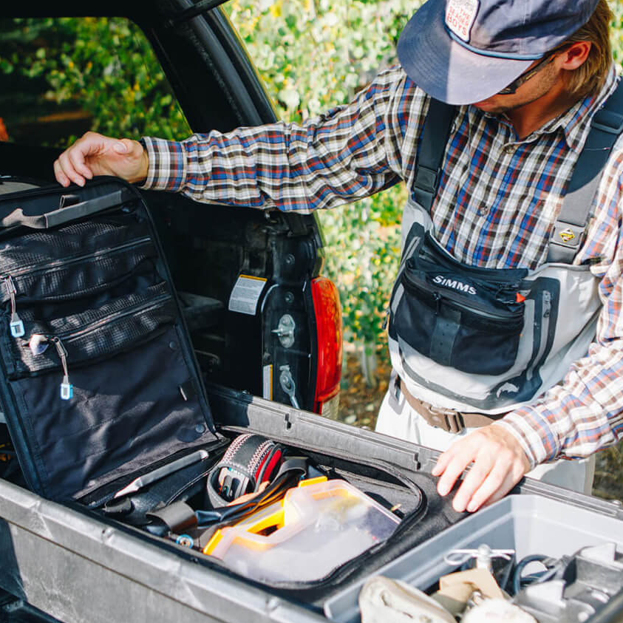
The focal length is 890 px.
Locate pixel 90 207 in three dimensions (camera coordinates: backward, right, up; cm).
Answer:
(-201, -50, 24)

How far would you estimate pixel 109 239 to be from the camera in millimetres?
2028

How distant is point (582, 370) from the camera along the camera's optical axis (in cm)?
187

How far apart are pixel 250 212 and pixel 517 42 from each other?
2.96ft

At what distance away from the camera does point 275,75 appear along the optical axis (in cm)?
411

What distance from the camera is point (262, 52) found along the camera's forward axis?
13.2 ft

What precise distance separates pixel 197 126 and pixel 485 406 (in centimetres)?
114

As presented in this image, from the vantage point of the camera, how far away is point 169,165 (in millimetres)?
2184

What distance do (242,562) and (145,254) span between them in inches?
32.5

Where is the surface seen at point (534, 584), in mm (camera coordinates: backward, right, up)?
(-1425, 358, -439)

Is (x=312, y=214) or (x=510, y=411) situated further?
(x=312, y=214)

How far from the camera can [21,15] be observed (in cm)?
290

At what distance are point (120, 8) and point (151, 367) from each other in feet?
3.51

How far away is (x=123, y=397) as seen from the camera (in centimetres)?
198

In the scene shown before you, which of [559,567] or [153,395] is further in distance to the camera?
[153,395]

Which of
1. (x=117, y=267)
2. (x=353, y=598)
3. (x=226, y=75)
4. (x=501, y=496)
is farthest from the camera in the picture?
(x=226, y=75)

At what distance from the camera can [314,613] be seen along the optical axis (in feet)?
3.88

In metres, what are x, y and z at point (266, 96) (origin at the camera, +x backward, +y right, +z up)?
(-2.49, -0.13, 0.60)

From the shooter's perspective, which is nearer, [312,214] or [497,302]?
[497,302]

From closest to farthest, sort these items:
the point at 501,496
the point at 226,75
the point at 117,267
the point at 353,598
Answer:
the point at 353,598 < the point at 501,496 < the point at 117,267 < the point at 226,75

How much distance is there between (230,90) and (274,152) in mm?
278

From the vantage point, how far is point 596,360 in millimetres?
1878

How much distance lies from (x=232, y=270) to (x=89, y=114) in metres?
4.81
